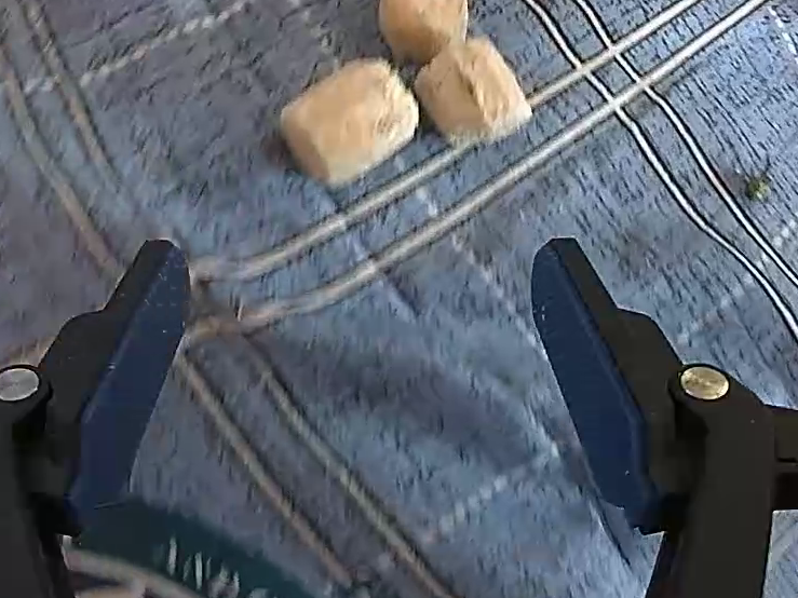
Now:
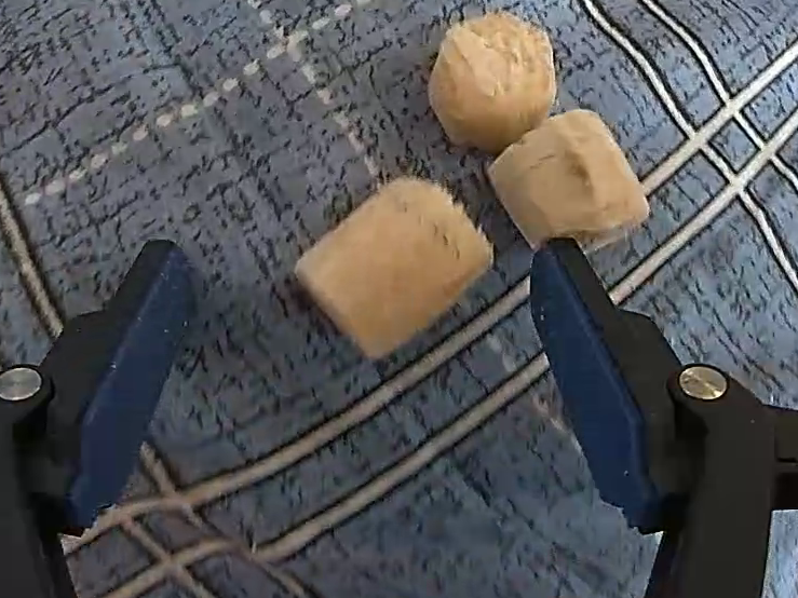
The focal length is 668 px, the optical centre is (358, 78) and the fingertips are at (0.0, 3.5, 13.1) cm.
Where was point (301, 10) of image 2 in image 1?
out of view
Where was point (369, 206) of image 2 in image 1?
[333, 76]
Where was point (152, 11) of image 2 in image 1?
out of view
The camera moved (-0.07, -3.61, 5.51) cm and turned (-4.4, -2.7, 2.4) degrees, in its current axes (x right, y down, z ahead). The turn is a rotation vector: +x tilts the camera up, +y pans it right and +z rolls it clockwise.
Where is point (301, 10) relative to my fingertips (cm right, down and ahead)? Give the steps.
Same point in image 1: out of view, so can't triangulate
Estimated depth ≈ 14.5 cm
Right of the camera = (x − centre x) × depth ÷ focal length = (301 − 358) × 14.5 ÷ 668 = -1.2 cm
Down from the camera = (y − centre y) × depth ÷ focal length = (10 − 78) × 14.5 ÷ 668 = -1.5 cm
Offset = (right, down, depth) − fingertips = (-1.2, -1.5, 14.5) − (0.0, 3.5, 13.1) = (-1.2, -5.0, 1.4) cm
Between the fingers? no
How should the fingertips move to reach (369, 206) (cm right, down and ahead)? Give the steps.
Same point in image 1: (333, 76)
Lens distortion: small
Without the rotation = (333, 76) rotated by (4.4, 2.7, -2.4) degrees = (363, 25)
Disparity in y = 25 − 206 = -181 px
Pixels from centre = 25 − 78 = -53 px
Depth = (focal length × move down − pixels from centre × move ahead) ÷ disparity = (668 × (-3.61) − (-53) × 5.51) ÷ (-181) = (-2411.48 − (-292.03)) ÷ (-181) = -2119.45 ÷ (-181) = 11.7 cm
Right of the camera = (x − centre x) × depth ÷ focal length = (369 − 358) × 11.7 ÷ 668 = 0.2 cm
Down from the camera = (y − centre y) × depth ÷ focal length = (206 − 78) × 11.7 ÷ 668 = 2.2 cm
Offset = (right, down, depth) − fingertips = (0.2, 2.2, 11.7) − (0.0, 3.5, 13.1) = (0.2, -1.3, -1.4) cm
Between the fingers? maybe
